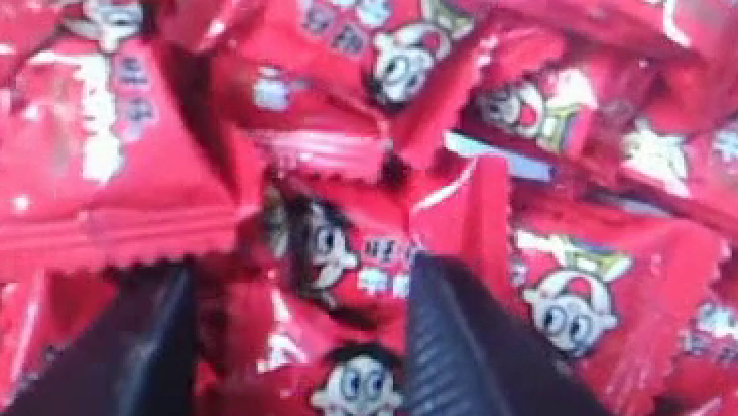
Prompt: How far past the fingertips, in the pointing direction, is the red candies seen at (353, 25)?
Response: Approx. 0.8 centimeters.

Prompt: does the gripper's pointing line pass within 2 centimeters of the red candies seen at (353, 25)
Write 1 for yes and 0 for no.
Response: 0

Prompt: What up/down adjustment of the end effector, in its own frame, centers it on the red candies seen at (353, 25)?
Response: 3.6 centimeters up.

